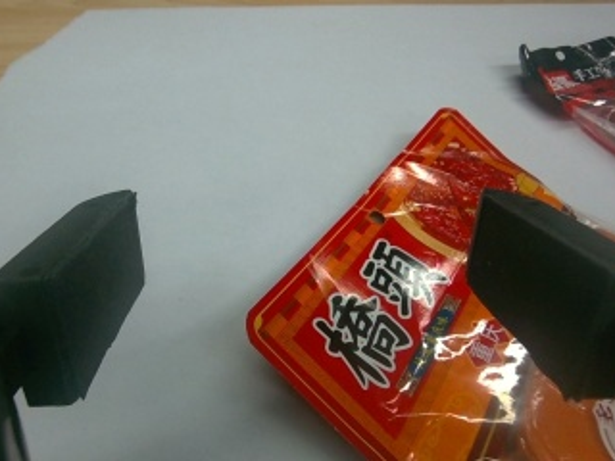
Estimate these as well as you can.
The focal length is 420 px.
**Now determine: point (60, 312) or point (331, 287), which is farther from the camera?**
point (331, 287)

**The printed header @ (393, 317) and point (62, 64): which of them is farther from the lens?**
point (62, 64)

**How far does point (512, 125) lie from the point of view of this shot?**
around 28.9 centimetres

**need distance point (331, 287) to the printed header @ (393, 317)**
around 2.6 centimetres

